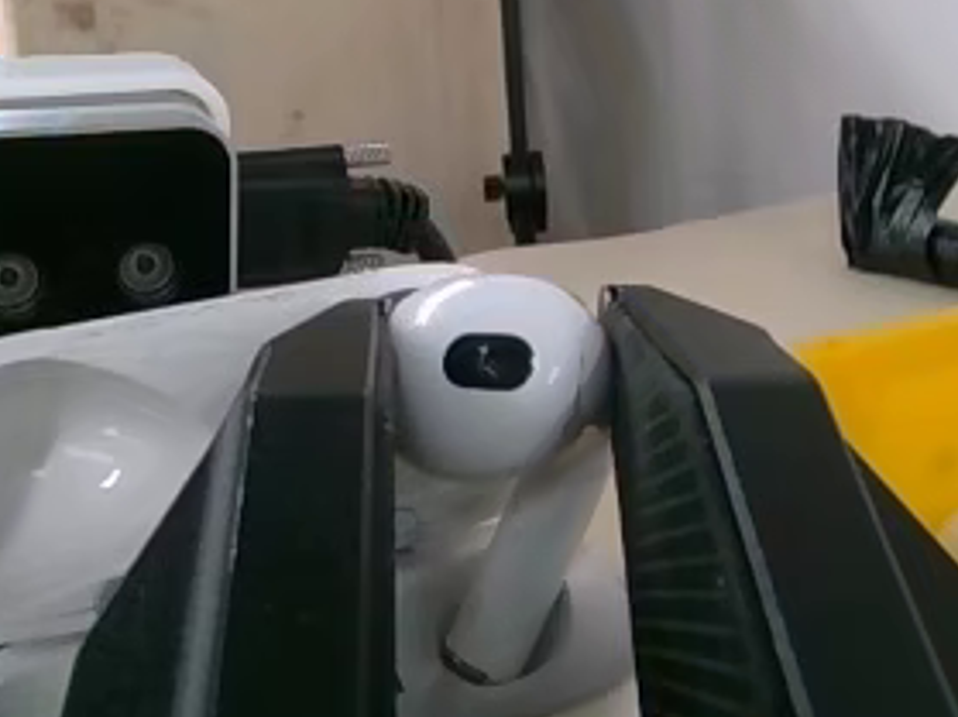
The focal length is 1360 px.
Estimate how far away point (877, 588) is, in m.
0.065
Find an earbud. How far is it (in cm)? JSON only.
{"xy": [499, 358], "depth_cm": 9.5}
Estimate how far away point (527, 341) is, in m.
0.095
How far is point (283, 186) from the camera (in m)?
0.202
